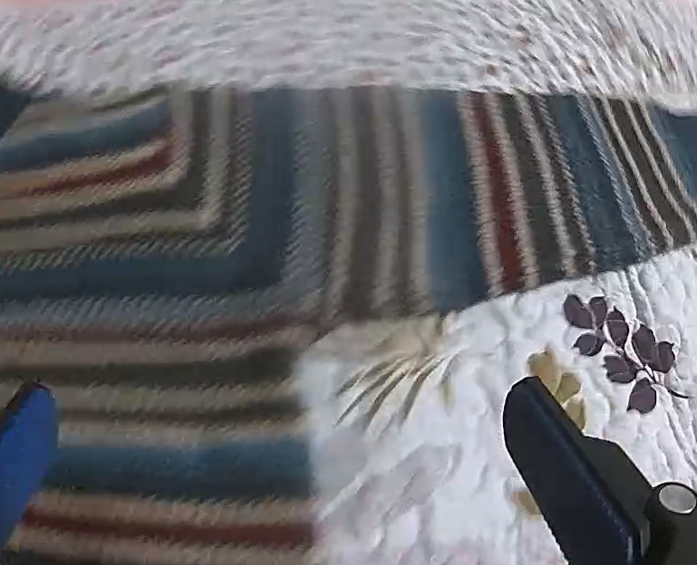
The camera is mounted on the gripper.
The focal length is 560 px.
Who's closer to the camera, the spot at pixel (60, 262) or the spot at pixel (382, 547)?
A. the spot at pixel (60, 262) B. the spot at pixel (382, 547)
B.
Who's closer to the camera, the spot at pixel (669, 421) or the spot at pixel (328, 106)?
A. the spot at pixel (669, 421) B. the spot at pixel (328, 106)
A.
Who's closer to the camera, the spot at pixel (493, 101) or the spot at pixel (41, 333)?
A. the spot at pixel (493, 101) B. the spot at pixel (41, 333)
B.
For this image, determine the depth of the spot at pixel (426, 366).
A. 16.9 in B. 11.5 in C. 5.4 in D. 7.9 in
B.
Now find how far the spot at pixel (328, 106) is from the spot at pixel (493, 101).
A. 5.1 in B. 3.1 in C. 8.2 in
A.
